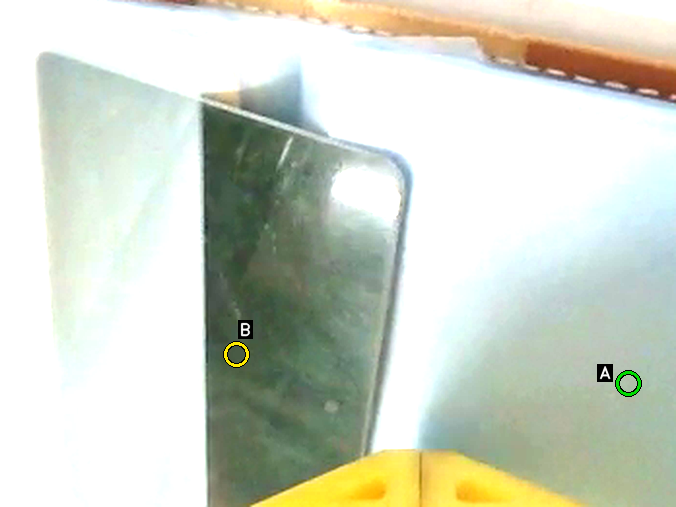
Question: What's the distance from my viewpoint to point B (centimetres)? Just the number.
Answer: 10.1

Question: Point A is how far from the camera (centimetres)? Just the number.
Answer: 7.8

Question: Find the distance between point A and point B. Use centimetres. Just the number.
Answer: 4.9

